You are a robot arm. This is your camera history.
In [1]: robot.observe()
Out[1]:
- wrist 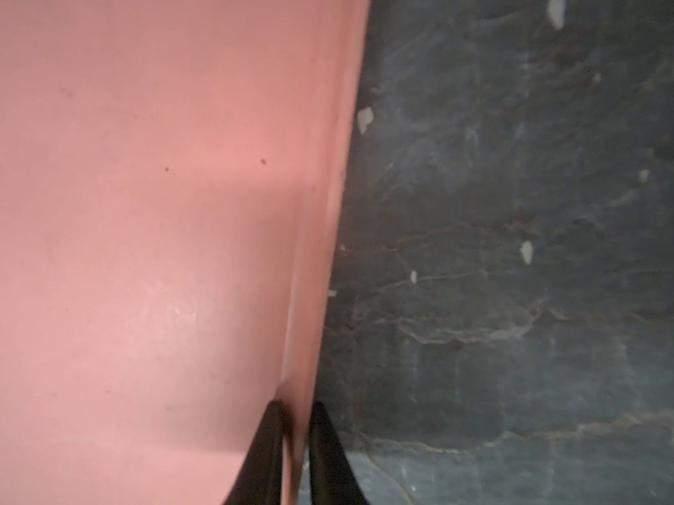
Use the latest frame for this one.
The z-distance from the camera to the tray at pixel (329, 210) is 7.9 cm.
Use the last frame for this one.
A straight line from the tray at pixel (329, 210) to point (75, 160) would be 7.0 cm long.
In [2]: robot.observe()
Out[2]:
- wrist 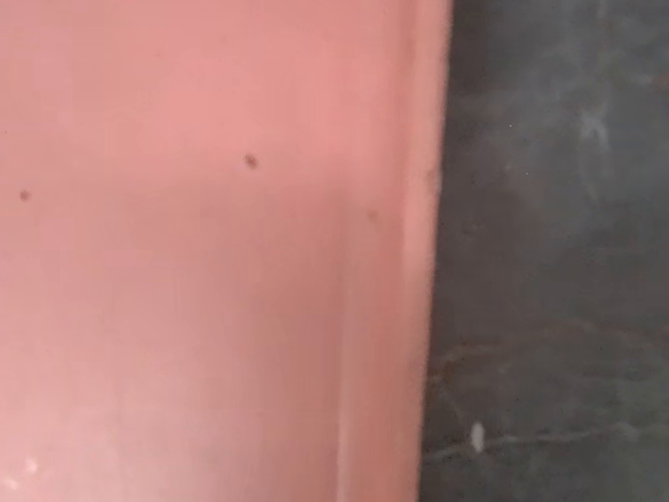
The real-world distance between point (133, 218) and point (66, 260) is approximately 0.9 cm.
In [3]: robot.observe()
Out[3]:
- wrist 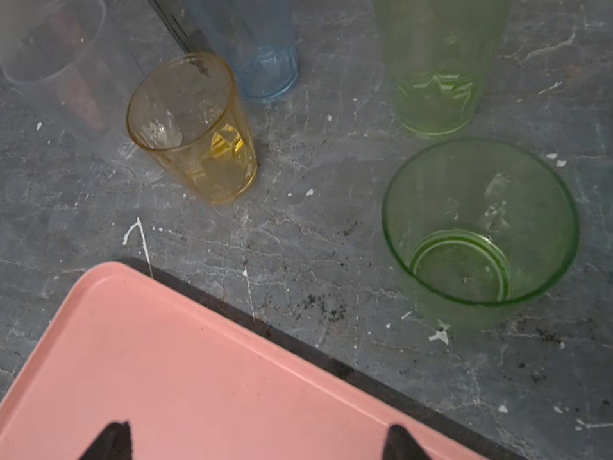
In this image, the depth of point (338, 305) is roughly 30.4 cm.
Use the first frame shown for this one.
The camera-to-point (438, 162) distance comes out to 8.3 cm.
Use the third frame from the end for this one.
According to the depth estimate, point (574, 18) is 7.8 cm from the camera.
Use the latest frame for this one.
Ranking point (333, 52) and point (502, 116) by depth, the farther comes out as point (333, 52).
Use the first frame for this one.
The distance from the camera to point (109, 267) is 7.4 cm.
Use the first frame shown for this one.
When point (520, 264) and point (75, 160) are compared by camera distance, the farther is point (520, 264).
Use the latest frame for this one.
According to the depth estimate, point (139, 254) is 35.3 cm from the camera.
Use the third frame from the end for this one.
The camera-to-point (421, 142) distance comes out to 8.1 cm.
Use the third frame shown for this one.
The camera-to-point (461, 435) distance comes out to 26.3 cm.
